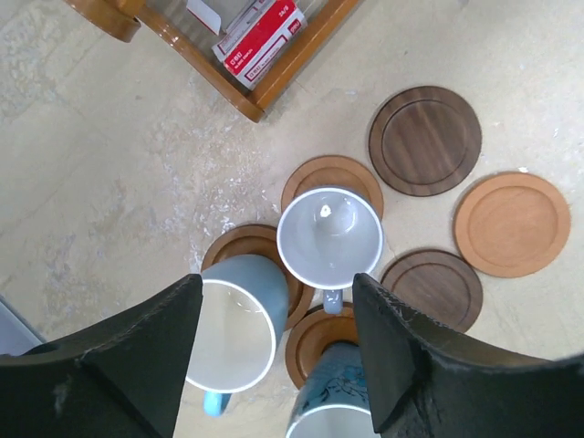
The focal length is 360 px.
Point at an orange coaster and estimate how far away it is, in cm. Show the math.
Pixel: (338, 171)
Opposite edges: (287, 181), (380, 187)
Size in the image = √((380 − 287)² + (187 − 181)²) = 93 px
Real size ≈ 8.1 cm
Distance from the camera = focal length × real size / size in the image = 360 × 8.1 / 93 = 31.4 cm
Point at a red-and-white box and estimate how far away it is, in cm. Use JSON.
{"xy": [256, 38], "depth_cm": 26.5}
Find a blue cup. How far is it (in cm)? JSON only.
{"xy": [341, 399], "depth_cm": 23.5}
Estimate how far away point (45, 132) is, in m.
0.354
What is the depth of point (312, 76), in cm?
30.3
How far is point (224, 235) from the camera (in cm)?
33.2
